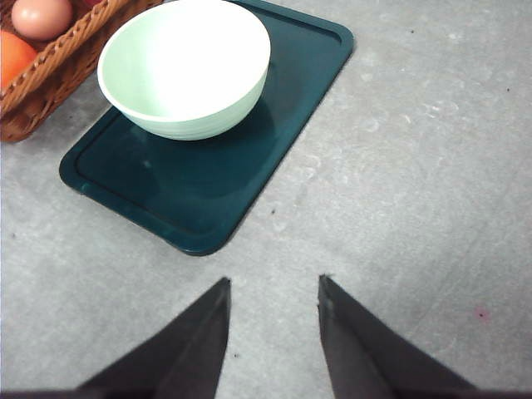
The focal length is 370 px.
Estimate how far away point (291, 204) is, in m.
0.295
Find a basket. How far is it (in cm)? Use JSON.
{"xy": [67, 60], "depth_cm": 33.0}
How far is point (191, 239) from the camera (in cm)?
27.7
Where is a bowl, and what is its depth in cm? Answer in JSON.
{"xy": [184, 68], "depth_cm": 34.4}
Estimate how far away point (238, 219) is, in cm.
28.4
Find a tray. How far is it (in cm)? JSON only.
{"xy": [189, 191], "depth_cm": 30.2}
